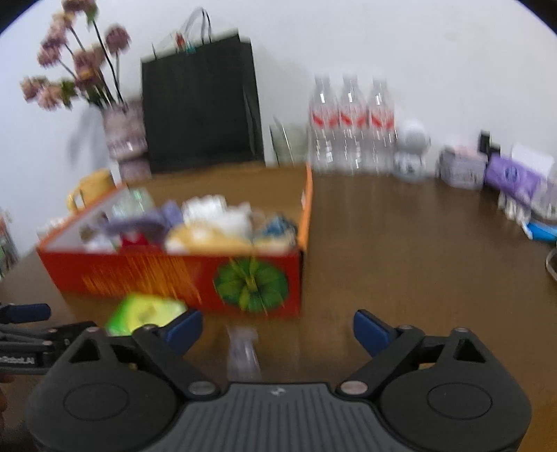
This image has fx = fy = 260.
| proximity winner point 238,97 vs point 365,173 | point 238,97 |
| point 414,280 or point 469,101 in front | point 414,280 |
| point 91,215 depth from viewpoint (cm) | 32.1 |
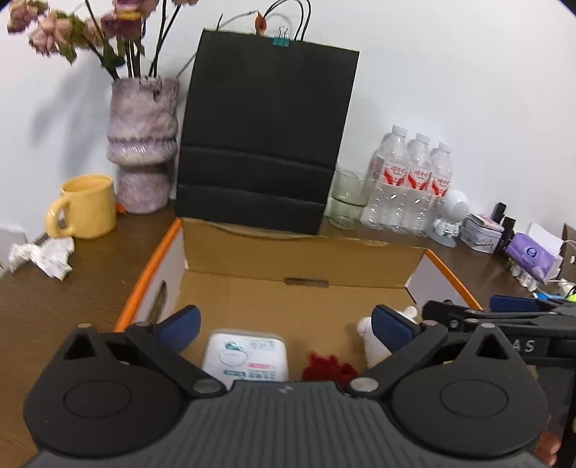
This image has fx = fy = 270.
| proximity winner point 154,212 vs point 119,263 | point 119,263 |
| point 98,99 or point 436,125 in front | point 98,99 |
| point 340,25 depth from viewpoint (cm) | 39.4 |
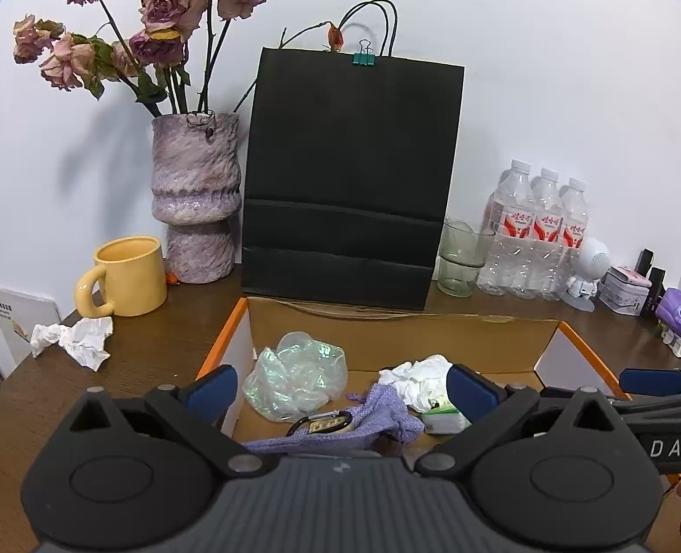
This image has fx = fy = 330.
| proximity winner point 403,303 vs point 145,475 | point 145,475 |
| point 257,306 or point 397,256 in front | point 257,306 |
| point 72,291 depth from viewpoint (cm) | 58.2 |
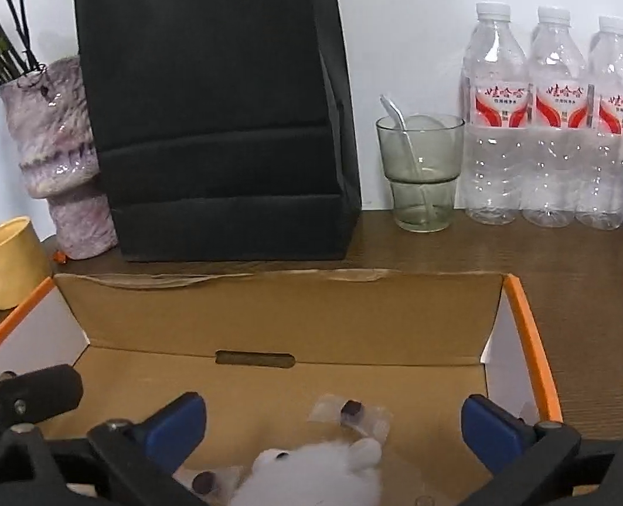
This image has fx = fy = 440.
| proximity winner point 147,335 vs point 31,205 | point 147,335 |
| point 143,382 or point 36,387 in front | point 36,387 |
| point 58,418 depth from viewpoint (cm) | 26.4 |
